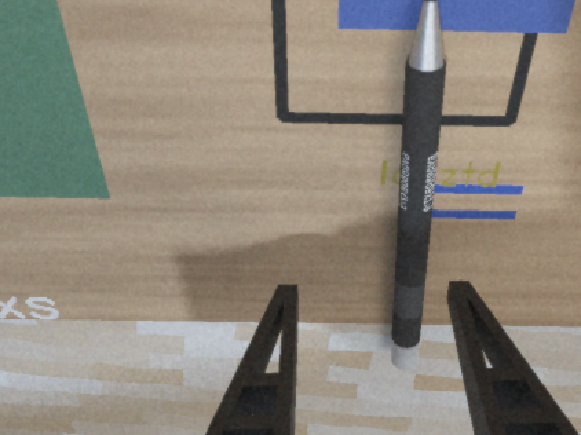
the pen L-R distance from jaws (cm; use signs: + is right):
+1.0
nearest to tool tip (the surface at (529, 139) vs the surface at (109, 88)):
surface at (529, 139)
